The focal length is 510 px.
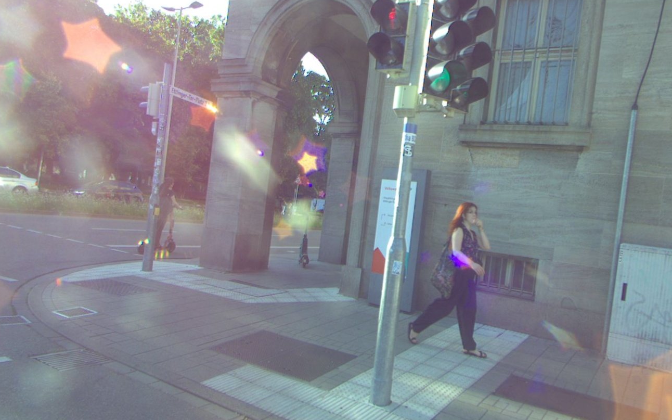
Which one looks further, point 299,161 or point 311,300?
point 299,161

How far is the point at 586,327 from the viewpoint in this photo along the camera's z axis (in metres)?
6.10

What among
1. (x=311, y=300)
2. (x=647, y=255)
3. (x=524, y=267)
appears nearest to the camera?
(x=647, y=255)

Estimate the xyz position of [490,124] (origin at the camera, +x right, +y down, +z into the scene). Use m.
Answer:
(2.12, -1.13, 6.95)

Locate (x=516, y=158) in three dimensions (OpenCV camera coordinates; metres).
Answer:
(2.39, -0.66, 6.68)

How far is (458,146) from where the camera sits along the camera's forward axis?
717cm

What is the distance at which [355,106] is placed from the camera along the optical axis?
1276 centimetres

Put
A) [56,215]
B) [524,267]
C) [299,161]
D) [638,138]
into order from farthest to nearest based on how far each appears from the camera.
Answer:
[299,161] → [56,215] → [524,267] → [638,138]

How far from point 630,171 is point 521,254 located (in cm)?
159

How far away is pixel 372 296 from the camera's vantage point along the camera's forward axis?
24.0ft

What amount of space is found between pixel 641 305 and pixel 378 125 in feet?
14.0

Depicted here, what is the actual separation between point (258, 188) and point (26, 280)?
394 cm

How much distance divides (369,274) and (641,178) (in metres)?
3.86

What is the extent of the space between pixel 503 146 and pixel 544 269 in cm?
163

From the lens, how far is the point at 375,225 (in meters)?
7.83

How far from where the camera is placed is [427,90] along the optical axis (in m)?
3.69

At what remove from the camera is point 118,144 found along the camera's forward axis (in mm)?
39606

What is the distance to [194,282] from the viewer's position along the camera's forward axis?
327 inches

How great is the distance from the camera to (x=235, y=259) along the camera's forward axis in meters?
9.43

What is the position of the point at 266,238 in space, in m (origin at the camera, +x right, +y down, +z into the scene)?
(-1.39, 0.55, 10.39)

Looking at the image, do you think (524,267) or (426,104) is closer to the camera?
(426,104)

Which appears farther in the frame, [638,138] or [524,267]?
[524,267]

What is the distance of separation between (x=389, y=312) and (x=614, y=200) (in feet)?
10.5
